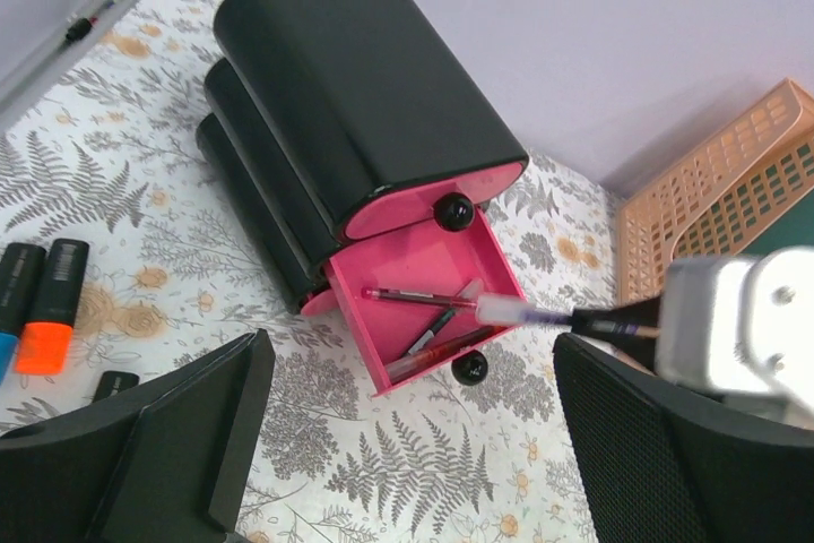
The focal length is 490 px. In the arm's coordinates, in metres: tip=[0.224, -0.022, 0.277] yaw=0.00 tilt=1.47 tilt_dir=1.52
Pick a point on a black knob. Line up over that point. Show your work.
Black knob: pixel (469, 367)
Going straight down, the gripper lands at: (246, 485)
Error right in the image ≈ 0.145 m
Error up in the image ≈ 0.089 m
Image right, in the arm's axes = (cos(yaw), sin(yaw)) = (cos(0.00), sin(0.00)) = (1.000, 0.000)
Image up, in the arm's axes = (-sin(yaw), cos(yaw)) = (0.000, 1.000)
Move = error right × image right + error up × image up = 0.145 × (1.000, 0.000) + 0.089 × (0.000, 1.000) = (0.145, 0.089) m
Goal = tip + move = (0.224, -0.022) + (0.145, 0.089) = (0.369, 0.067) m
Length of the move = √(0.145² + 0.089²) = 0.170 m
Already lined up (within 0.02 m)? 0.170 ≥ 0.02, so no
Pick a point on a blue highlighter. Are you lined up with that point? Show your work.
Blue highlighter: pixel (0, 317)
Going straight down, the gripper lands at: (246, 485)
Error right in the image ≈ -0.179 m
Error up in the image ≈ 0.087 m
Image right, in the arm's axes = (cos(yaw), sin(yaw)) = (cos(0.00), sin(0.00)) = (1.000, 0.000)
Image up, in the arm's axes = (-sin(yaw), cos(yaw)) = (0.000, 1.000)
Move = error right × image right + error up × image up = -0.179 × (1.000, 0.000) + 0.087 × (0.000, 1.000) = (-0.179, 0.087) m
Goal = tip + move = (0.224, -0.022) + (-0.179, 0.087) = (0.045, 0.065) m
Length of the move = √((-0.179)² + 0.087²) = 0.199 m
Lined up (within 0.02 m)? 0.199 ≥ 0.02, so no
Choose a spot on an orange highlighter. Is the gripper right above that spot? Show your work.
Orange highlighter: pixel (46, 334)
Going straight down, the gripper lands at: (246, 485)
Error right in the image ≈ -0.150 m
Error up in the image ≈ 0.080 m
Image right, in the arm's axes = (cos(yaw), sin(yaw)) = (cos(0.00), sin(0.00)) = (1.000, 0.000)
Image up, in the arm's axes = (-sin(yaw), cos(yaw)) = (0.000, 1.000)
Move = error right × image right + error up × image up = -0.150 × (1.000, 0.000) + 0.080 × (0.000, 1.000) = (-0.150, 0.080) m
Goal = tip + move = (0.224, -0.022) + (-0.150, 0.080) = (0.074, 0.058) m
Length of the move = √((-0.150)² + 0.080²) = 0.170 m
Lined up (within 0.02 m)? 0.170 ≥ 0.02, so no
